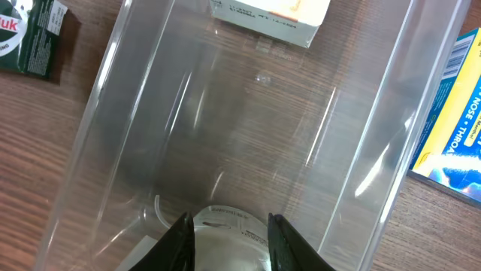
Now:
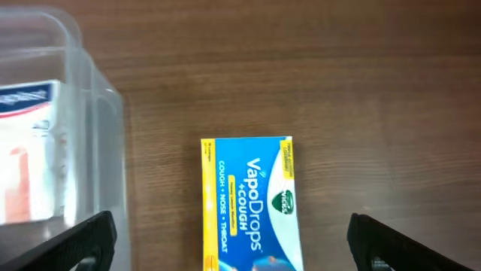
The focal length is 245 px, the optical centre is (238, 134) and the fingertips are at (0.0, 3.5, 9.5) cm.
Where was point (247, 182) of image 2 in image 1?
out of view
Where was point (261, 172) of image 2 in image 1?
out of view
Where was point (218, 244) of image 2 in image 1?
[445, 146]
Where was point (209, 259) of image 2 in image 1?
[426, 155]
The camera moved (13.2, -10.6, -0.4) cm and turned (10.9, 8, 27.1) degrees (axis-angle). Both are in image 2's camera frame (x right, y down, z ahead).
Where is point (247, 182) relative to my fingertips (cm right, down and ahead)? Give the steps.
Same point in image 1: out of view, so can't triangulate
Estimated depth: about 20.3 cm
Right of the camera = (x - centre x) * depth / focal length = (247 - 238) * 20.3 / 245 = 0.7 cm
Down from the camera = (y - centre y) * depth / focal length = (182 - 134) * 20.3 / 245 = 4.0 cm
From the fingertips = (right, down, depth) - fingertips = (0.7, 4.0, 20.3) - (0.0, 3.5, 9.5) = (0.7, 0.5, 10.8) cm
Between the fingers? no
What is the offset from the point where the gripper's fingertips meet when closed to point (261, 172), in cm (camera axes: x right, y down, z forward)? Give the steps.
Same point in image 1: out of view, so can't triangulate
Estimated depth: about 20.6 cm
Right of the camera = (x - centre x) * depth / focal length = (261 - 238) * 20.6 / 245 = 1.9 cm
Down from the camera = (y - centre y) * depth / focal length = (172 - 134) * 20.6 / 245 = 3.2 cm
From the fingertips = (right, down, depth) - fingertips = (1.9, 3.2, 20.6) - (0.0, 3.5, 9.5) = (1.9, -0.3, 11.1) cm
Between the fingers? no
